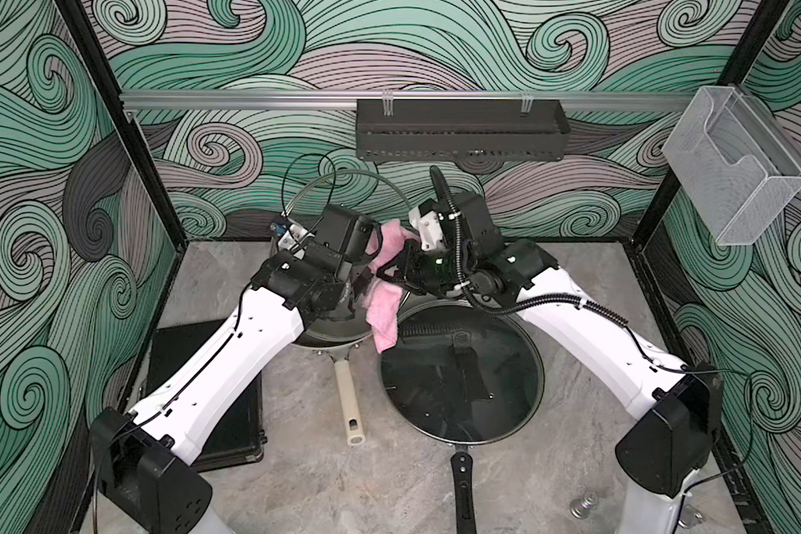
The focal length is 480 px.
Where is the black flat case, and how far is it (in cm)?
(237, 427), 49.4 cm
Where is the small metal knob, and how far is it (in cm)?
(579, 508), 80.4 cm
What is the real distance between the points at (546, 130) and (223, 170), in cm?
72.4
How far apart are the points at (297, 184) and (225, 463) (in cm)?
63.8
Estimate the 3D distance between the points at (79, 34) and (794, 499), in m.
1.47
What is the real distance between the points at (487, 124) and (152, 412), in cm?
80.5
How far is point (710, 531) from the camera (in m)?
0.80
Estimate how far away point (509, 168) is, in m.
1.12
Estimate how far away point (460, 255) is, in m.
0.61
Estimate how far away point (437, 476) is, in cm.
86.1
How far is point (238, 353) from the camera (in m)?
0.48
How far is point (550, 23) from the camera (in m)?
0.88
